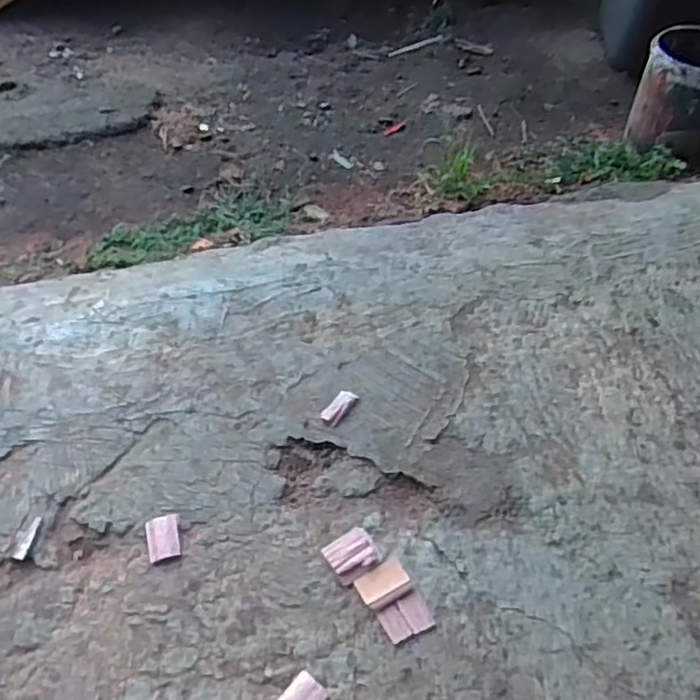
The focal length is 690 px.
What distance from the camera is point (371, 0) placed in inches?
70.07

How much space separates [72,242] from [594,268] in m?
0.857

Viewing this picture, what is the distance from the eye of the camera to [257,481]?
80.0 centimetres

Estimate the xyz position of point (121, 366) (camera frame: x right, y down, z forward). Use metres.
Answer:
(-0.297, 0.021, 0.893)

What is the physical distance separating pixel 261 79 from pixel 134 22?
1.709ft

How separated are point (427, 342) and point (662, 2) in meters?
1.003

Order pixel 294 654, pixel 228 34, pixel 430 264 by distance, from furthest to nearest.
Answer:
pixel 228 34 → pixel 430 264 → pixel 294 654

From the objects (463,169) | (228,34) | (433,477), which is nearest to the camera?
(433,477)

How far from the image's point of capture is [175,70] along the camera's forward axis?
1.548 meters

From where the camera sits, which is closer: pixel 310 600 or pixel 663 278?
pixel 310 600

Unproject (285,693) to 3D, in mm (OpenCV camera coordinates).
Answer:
(-62, 330, 663)

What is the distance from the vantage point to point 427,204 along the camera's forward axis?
121.3 cm

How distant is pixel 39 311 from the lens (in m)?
0.957

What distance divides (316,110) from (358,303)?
0.651 m

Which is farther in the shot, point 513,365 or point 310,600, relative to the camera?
point 513,365

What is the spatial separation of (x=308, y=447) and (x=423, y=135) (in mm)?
777

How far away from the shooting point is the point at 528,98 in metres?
1.419

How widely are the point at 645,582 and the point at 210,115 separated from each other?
1.152 meters

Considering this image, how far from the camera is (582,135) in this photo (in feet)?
4.382

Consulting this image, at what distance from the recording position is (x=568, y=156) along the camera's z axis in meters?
1.288

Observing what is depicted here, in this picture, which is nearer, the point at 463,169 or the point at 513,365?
the point at 513,365

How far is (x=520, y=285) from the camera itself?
3.212 ft

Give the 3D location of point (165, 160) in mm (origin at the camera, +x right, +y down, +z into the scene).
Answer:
(-351, -359, 1308)
